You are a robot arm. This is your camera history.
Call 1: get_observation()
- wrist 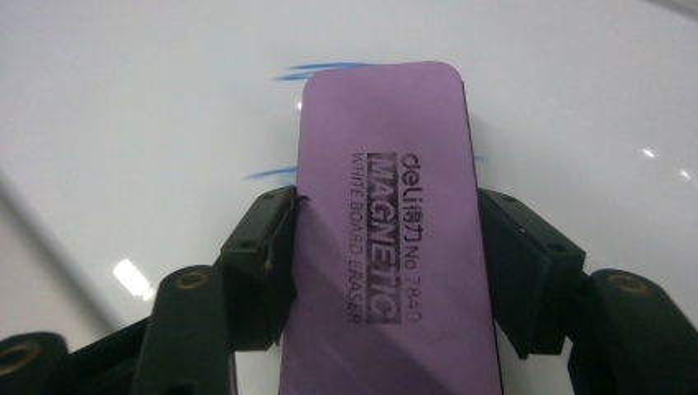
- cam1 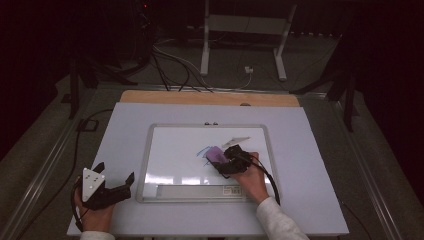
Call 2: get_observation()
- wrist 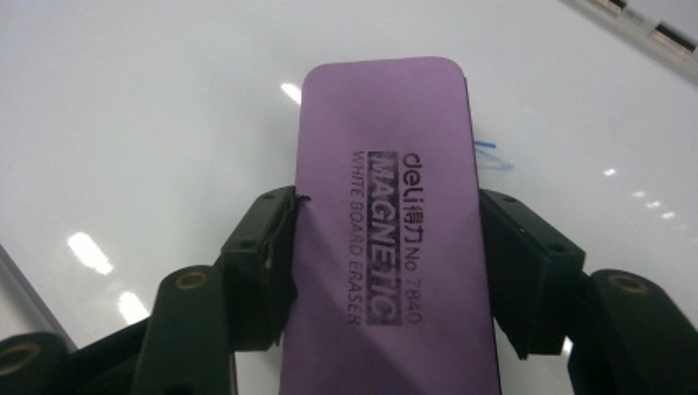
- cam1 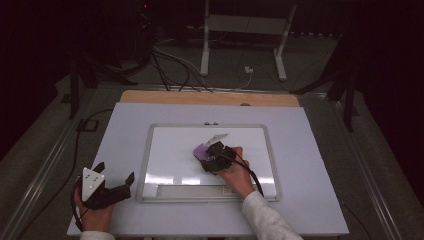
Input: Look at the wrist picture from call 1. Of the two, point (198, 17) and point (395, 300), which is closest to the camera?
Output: point (395, 300)
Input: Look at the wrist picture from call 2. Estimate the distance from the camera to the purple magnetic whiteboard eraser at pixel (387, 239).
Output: 8.3 cm
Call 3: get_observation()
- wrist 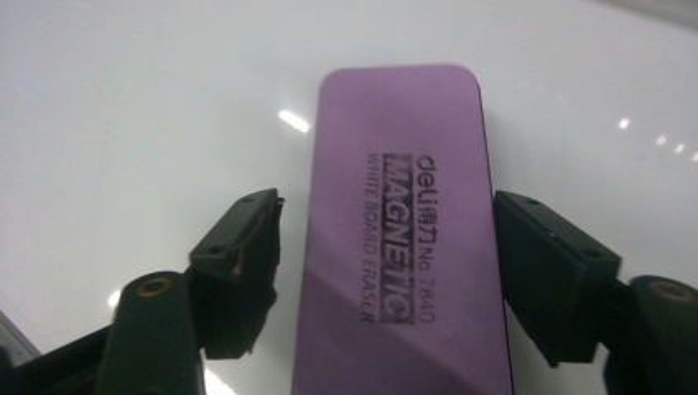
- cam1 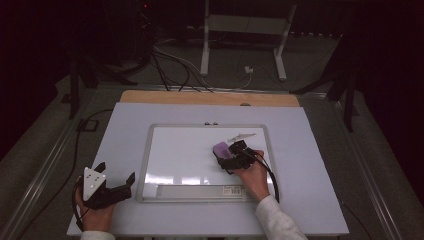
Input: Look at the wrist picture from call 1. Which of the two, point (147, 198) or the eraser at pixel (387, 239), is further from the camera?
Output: point (147, 198)
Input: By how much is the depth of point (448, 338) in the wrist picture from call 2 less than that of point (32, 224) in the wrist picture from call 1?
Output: 6.5 cm
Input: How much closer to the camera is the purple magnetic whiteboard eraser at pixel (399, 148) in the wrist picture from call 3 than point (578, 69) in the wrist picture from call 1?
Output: 5.1 cm
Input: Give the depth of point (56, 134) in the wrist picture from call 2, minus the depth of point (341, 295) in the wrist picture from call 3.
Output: 5.9 cm
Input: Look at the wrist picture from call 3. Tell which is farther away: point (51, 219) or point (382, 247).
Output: point (51, 219)
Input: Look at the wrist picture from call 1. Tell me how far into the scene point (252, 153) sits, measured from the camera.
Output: 14.2 cm
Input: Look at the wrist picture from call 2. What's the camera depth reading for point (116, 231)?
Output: 12.5 cm
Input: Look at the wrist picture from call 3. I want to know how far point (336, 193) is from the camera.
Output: 8.7 cm
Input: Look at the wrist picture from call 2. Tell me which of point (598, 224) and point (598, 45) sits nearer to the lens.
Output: point (598, 224)
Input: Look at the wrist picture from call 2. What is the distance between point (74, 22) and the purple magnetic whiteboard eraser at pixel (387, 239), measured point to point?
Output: 17.1 cm
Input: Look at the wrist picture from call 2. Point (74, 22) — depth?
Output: 15.5 cm
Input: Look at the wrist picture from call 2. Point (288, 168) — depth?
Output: 13.4 cm
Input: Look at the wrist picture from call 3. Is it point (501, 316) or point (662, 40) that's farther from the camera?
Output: point (662, 40)
